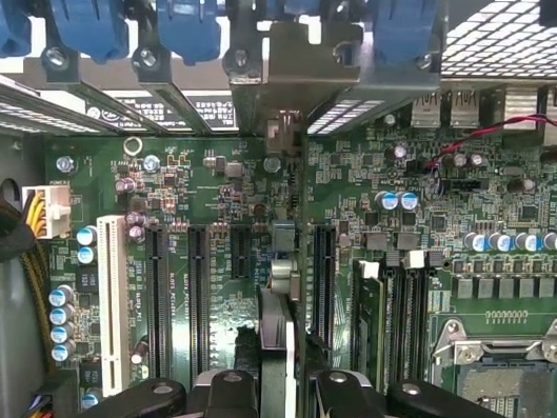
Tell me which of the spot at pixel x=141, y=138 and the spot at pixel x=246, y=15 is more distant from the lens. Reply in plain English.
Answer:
The spot at pixel x=141, y=138 sits farther back.
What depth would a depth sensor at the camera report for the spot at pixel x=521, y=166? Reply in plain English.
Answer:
Depth: 8.3 inches.
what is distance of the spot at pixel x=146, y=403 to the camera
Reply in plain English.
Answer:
It's about 3.5 inches away.
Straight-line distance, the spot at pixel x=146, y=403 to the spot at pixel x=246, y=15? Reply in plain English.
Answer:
Close to 3.5 inches.
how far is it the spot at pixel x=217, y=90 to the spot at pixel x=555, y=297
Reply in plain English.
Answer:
They're about 8.1 inches apart.
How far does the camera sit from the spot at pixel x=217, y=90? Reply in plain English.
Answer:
Roughly 4.4 inches.
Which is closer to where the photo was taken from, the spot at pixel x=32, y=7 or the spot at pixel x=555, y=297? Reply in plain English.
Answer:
Should be the spot at pixel x=32, y=7.
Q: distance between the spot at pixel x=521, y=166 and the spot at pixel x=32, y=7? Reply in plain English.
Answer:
Close to 8.5 inches.
